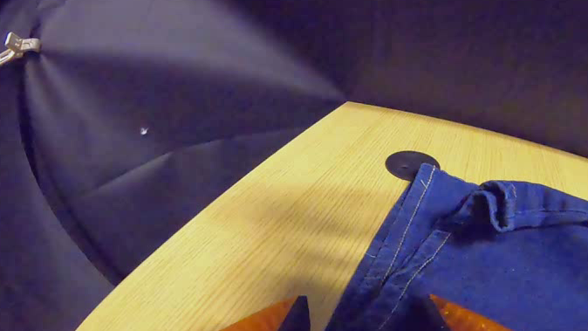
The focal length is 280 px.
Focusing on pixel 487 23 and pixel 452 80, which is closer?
pixel 487 23

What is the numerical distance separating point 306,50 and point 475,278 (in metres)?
0.35

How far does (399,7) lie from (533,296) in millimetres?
330

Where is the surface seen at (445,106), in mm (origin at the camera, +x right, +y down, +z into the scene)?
(191, -91, 315)

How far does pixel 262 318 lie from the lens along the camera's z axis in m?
0.11

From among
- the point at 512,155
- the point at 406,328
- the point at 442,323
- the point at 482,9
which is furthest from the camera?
the point at 512,155

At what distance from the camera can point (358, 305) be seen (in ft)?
0.51

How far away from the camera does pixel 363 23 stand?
0.28 m

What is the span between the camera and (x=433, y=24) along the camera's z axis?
234 mm

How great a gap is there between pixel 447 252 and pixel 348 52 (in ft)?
0.94

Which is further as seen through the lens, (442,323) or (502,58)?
(502,58)

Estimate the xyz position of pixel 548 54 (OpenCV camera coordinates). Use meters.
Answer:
(0.246, -0.139, 0.174)

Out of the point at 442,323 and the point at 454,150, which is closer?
the point at 442,323

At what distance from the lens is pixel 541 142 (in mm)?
260

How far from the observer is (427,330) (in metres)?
0.10

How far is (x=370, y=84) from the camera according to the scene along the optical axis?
1.156ft

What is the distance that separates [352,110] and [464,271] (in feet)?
0.99

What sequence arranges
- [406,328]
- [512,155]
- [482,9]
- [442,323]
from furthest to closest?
[512,155]
[482,9]
[406,328]
[442,323]

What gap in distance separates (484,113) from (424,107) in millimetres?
82

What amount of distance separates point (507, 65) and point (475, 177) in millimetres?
149

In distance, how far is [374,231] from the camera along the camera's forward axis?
0.21 meters

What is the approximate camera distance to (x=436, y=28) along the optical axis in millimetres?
236

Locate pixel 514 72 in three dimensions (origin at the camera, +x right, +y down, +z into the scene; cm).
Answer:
(23.0, -12.3, 21.8)
